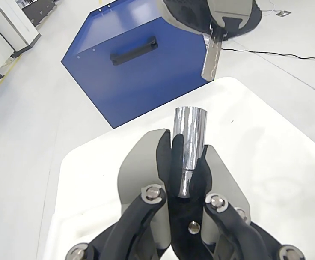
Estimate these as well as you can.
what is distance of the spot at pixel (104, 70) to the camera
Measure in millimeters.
651
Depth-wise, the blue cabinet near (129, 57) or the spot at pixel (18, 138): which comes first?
blue cabinet near (129, 57)
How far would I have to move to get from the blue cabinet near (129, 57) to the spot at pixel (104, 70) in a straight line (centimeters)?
9.1
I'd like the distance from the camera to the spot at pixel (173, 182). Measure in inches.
4.2
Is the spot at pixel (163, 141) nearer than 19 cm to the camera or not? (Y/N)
Y
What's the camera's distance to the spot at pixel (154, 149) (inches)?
4.3
